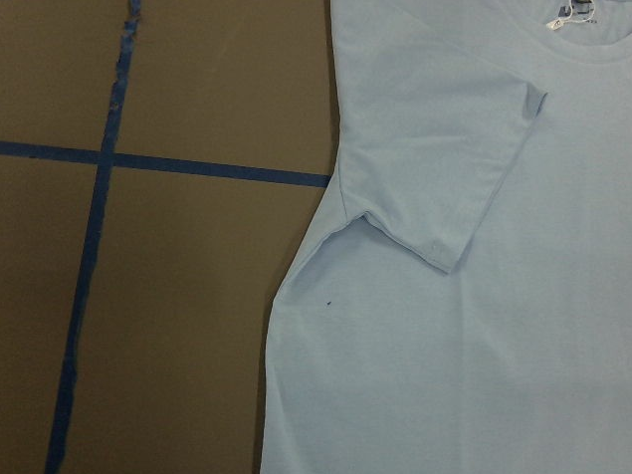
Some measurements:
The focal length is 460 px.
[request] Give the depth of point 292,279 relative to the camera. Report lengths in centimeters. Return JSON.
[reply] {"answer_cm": 31.7}
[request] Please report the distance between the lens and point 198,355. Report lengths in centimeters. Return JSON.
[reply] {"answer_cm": 30.3}
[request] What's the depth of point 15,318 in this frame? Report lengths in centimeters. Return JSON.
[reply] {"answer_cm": 29.2}
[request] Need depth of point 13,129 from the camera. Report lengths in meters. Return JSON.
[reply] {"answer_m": 0.322}
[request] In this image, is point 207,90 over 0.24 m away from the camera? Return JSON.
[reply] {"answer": true}
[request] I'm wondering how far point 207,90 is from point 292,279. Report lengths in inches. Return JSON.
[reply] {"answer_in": 6.2}
